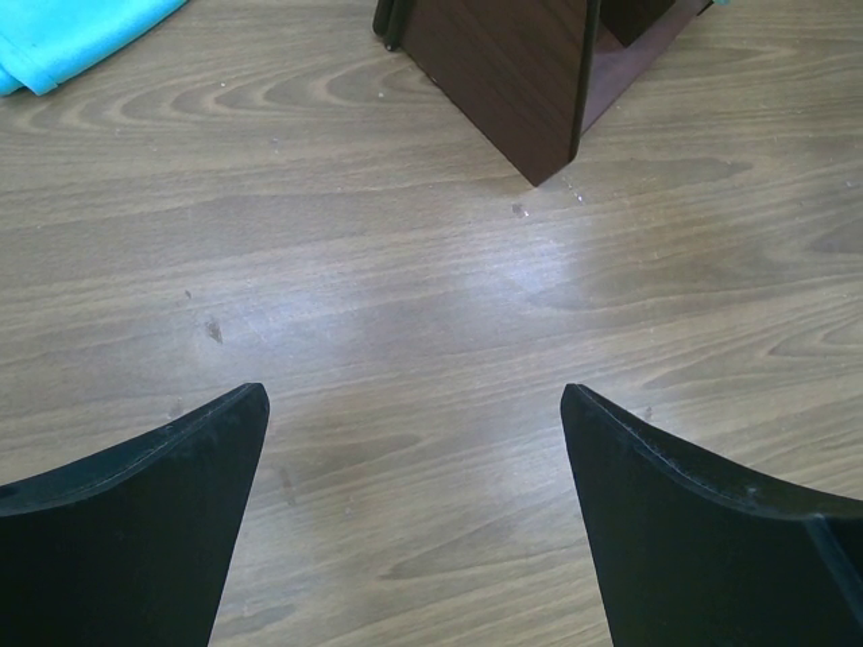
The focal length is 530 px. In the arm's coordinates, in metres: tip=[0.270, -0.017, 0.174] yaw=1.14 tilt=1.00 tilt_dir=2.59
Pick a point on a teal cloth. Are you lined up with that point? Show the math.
Teal cloth: at (68, 34)
Spot straight below the gripper: (370, 393)
Offset right in the image ≈ -0.162 m
Offset up in the image ≈ 0.185 m
Image right, in the arm's axes = (cos(yaw), sin(yaw)) = (cos(1.14), sin(1.14)) = (0.418, 0.909)
Image up, in the arm's axes = (-sin(yaw), cos(yaw)) = (-0.909, 0.418)
Move = offset right · image right + offset up · image up = -0.162 · (0.418, 0.909) + 0.185 · (-0.909, 0.418) = (-0.236, -0.070) m
Goal = tip + move = (0.270, -0.017) + (-0.236, -0.070) = (0.034, -0.087) m
Distance to move = √((-0.236)² + (-0.070)²) = 0.246 m
Lined up (within 0.02 m)? 0.246 ≥ 0.02, so no
